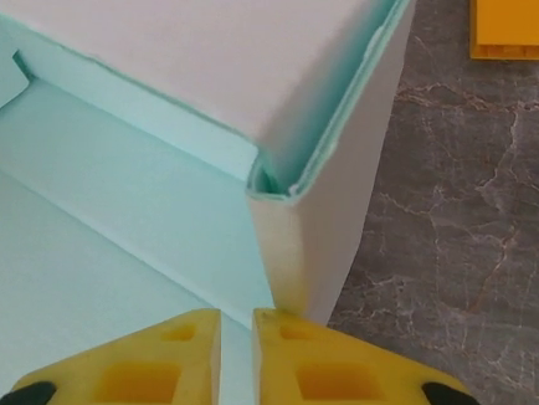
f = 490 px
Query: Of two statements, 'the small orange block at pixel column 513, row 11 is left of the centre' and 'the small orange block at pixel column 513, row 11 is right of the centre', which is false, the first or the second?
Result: the first
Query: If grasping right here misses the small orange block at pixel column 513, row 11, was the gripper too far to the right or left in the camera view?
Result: left
